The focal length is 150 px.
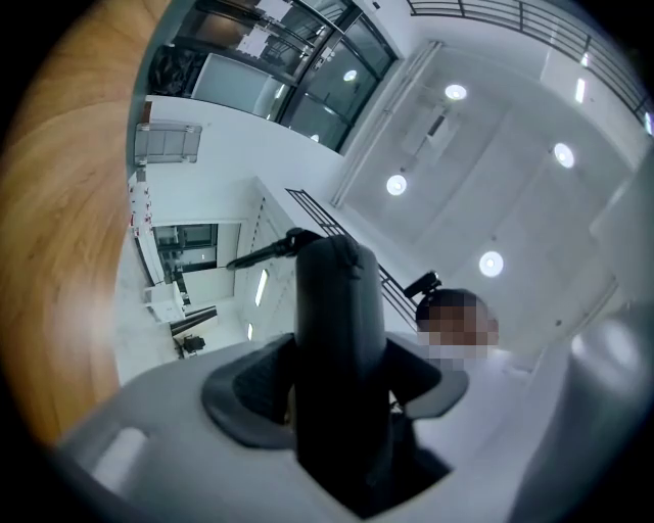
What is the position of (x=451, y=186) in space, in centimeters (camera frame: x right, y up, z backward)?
(265.0, 167.4, -281.5)

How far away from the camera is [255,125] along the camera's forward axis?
2017 millimetres

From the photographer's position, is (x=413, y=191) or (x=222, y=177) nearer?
(x=222, y=177)

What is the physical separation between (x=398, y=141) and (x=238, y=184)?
3.793m

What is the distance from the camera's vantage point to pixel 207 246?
329.4cm

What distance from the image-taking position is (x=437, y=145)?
2.627 metres

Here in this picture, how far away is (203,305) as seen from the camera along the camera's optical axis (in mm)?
3891

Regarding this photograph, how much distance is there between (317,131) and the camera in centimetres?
298.0

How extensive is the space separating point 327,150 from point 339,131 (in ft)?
2.472

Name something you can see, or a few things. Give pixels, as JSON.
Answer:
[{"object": "case", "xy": [336, 336]}]

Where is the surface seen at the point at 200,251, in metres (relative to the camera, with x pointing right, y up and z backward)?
(-3.427, 0.208, -3.232)

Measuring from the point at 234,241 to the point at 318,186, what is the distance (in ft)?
8.711

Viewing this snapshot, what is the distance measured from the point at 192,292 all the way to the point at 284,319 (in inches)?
125.73

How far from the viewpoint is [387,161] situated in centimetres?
340.4

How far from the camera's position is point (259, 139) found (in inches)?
87.59

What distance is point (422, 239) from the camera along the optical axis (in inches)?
135.68
